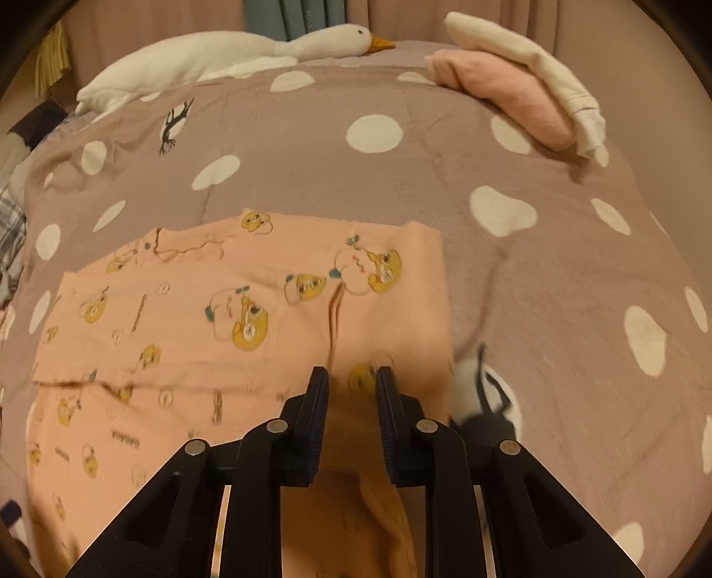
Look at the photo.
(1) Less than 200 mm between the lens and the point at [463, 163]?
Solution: No.
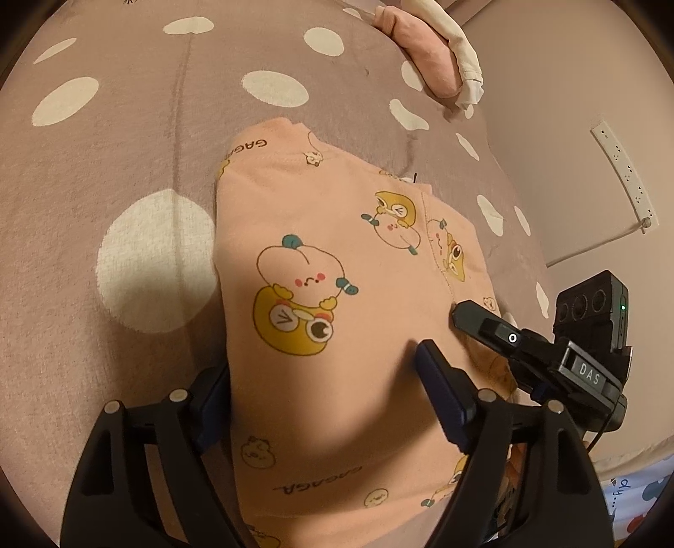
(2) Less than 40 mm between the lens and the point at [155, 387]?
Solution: No.
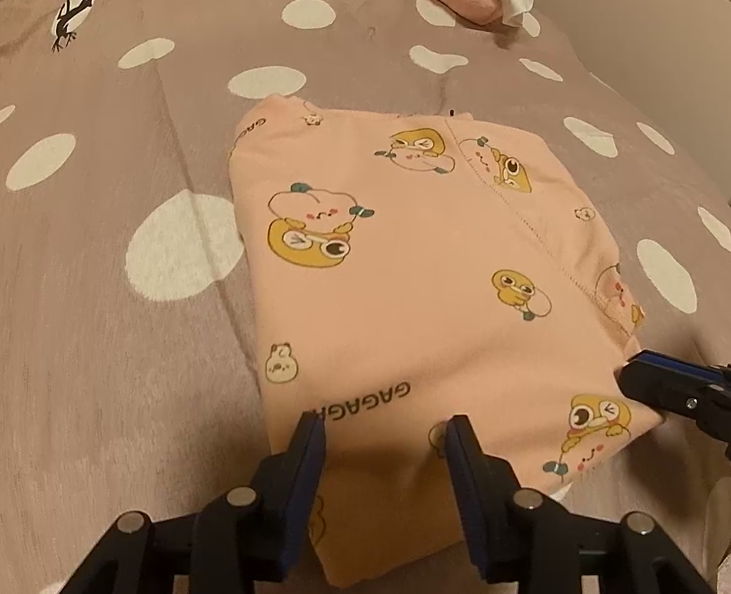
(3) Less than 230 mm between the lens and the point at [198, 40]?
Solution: No.
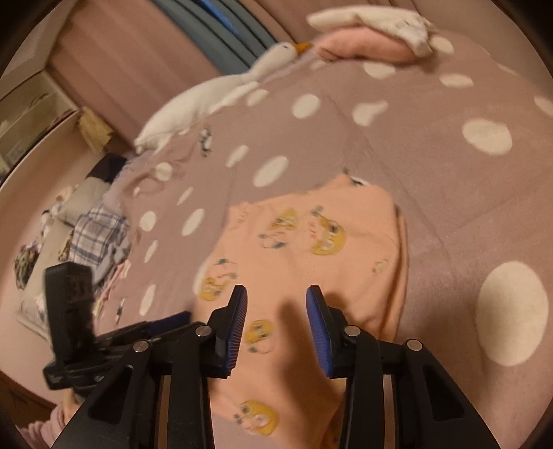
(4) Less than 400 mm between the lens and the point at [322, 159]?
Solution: Yes.
